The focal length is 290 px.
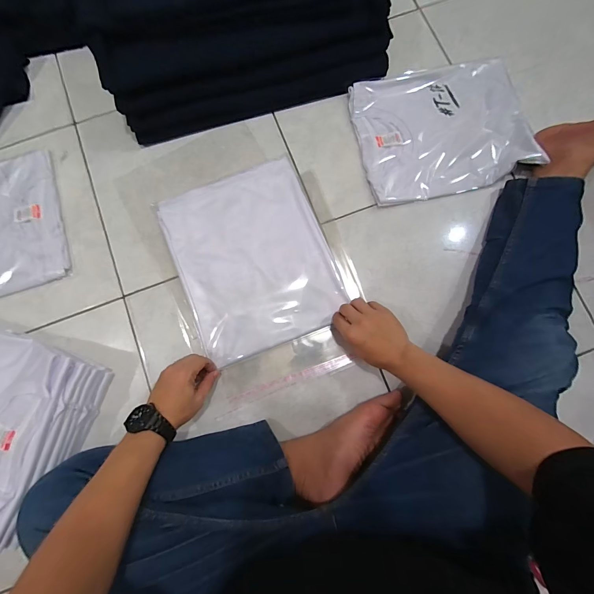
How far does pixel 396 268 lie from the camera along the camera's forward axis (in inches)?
22.10

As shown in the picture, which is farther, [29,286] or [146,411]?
[29,286]

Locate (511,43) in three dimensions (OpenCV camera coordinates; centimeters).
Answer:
(46.2, -54.5, 63.5)

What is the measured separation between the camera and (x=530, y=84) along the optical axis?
607mm

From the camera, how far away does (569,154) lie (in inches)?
20.04

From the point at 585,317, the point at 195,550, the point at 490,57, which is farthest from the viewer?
the point at 490,57

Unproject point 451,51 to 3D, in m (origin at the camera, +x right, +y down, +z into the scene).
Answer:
(0.326, -0.517, 0.620)

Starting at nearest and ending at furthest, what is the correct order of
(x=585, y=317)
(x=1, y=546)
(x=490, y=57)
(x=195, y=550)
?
(x=195, y=550), (x=1, y=546), (x=585, y=317), (x=490, y=57)

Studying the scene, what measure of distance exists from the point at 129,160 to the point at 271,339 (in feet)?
1.527

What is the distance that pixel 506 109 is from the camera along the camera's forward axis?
0.590 metres

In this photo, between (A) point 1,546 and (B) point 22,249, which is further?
(B) point 22,249

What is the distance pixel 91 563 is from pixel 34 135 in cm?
75.7

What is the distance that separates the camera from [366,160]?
1.932 feet

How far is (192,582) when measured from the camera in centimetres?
34.2

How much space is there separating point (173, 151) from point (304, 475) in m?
0.647

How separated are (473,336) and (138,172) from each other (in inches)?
26.75

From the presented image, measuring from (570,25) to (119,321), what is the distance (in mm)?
1102

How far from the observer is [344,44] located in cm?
55.4

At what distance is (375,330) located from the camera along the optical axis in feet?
1.488

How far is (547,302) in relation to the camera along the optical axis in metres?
0.430

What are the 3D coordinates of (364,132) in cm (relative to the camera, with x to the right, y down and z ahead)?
(13.6, -33.3, 59.5)

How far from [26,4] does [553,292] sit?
1164 millimetres

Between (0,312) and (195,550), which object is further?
(0,312)
